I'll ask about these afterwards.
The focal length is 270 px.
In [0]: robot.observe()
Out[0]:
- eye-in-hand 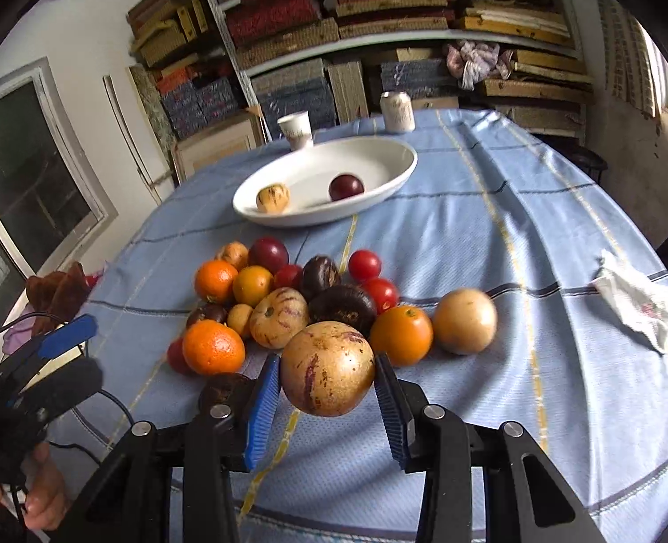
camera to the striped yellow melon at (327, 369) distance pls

Roughly 0.104 m from the viewpoint.

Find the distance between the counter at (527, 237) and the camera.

About 0.208 m from the camera.

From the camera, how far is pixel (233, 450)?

It's 0.060 m away.

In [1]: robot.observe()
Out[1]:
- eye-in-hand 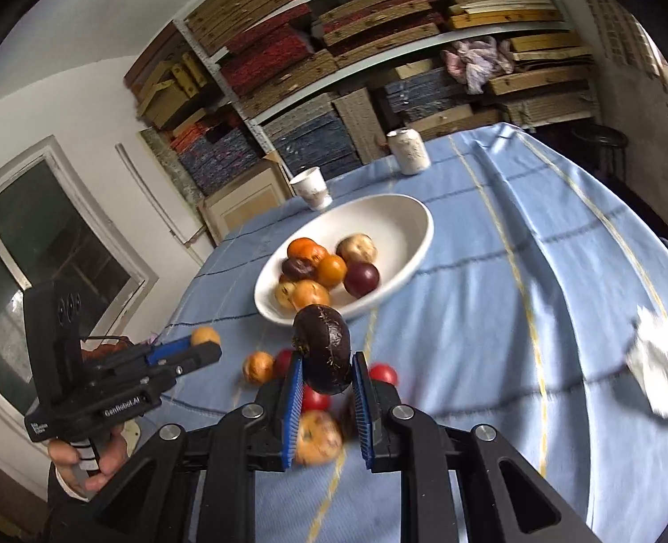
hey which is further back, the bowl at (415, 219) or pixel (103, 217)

It would be pixel (103, 217).

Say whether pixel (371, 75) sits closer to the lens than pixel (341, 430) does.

No

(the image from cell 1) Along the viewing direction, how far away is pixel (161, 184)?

The depth is 1.395 m.

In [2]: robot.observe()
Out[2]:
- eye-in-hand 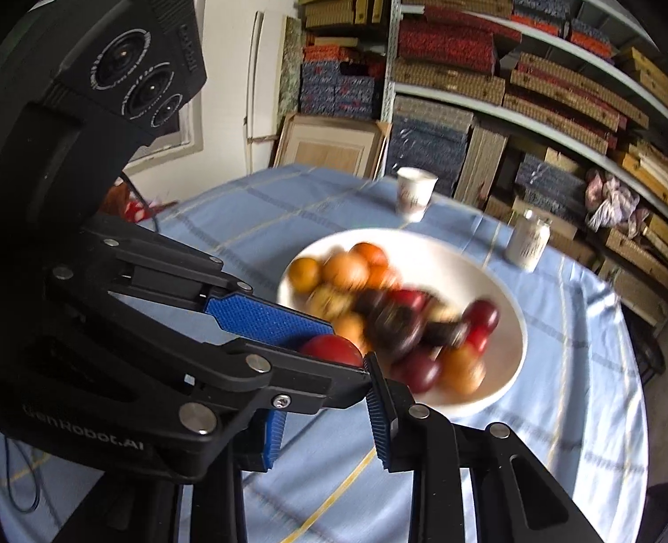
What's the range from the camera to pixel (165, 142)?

Estimated at 1.078 m.

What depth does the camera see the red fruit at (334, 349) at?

Close to 0.107 m.

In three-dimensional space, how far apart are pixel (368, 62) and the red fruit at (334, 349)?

It's about 1.778 m.

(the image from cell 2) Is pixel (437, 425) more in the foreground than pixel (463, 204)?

Yes

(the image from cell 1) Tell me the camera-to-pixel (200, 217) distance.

The camera is 1.645 m from pixel (200, 217).

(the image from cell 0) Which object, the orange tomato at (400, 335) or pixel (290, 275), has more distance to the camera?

Pixel (290, 275) is the farther one.

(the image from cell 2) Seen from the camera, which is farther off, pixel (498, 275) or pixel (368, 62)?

I'd go with pixel (368, 62).

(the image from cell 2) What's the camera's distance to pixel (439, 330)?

It's 0.194 m away.

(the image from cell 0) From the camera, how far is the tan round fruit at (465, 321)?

Maybe 0.147 m.

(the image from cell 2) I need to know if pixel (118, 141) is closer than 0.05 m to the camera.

No

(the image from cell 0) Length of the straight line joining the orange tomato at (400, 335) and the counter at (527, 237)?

Straight line: 0.171 m.

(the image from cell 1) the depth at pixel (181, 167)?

It's 1.536 m away.

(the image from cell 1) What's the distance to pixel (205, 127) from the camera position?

Depth: 1.453 m.

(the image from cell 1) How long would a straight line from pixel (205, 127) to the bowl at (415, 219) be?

Estimated: 1.690 m.

